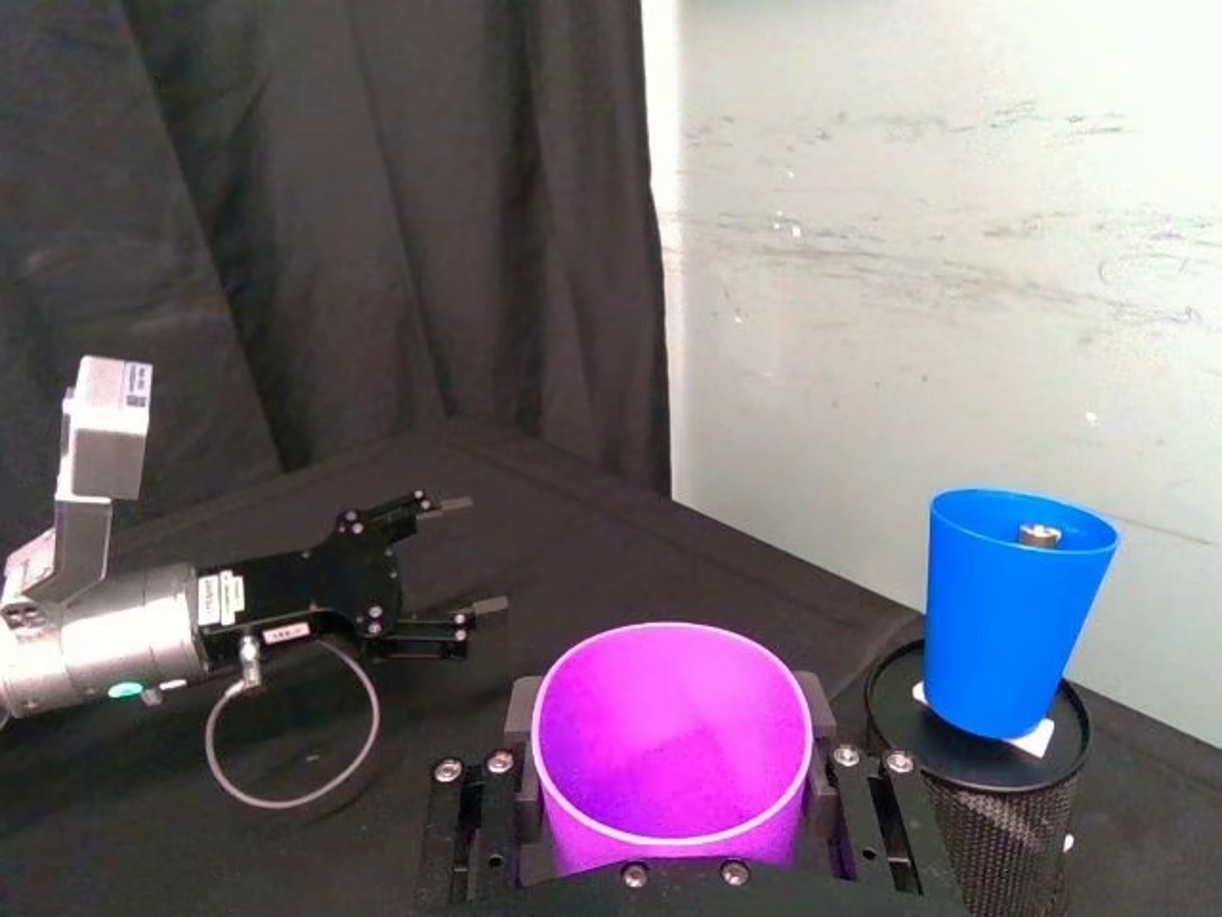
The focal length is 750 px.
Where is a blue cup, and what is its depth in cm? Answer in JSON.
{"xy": [1012, 602], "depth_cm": 26.0}
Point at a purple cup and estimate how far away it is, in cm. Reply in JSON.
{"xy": [673, 734], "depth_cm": 16.7}
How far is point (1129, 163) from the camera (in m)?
0.57
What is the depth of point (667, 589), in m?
0.56
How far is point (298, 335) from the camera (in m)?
0.78
